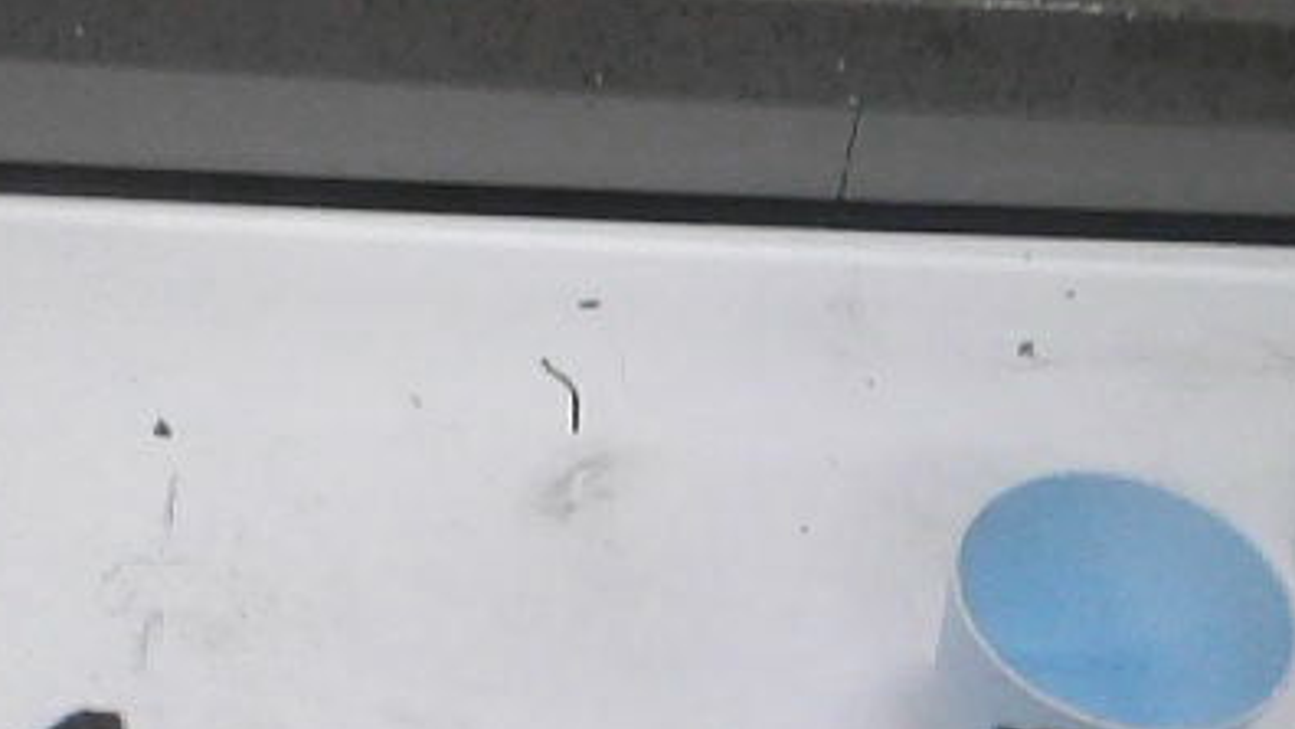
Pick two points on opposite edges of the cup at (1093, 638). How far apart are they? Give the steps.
Physical span ≈ 8.0 cm
Edges: (932, 675), (1283, 595)
Span in pixels = √((1283 − 932)² + (675 − 595)²) = 360 px
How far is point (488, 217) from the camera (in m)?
0.570
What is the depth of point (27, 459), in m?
0.480
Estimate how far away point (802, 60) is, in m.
0.521
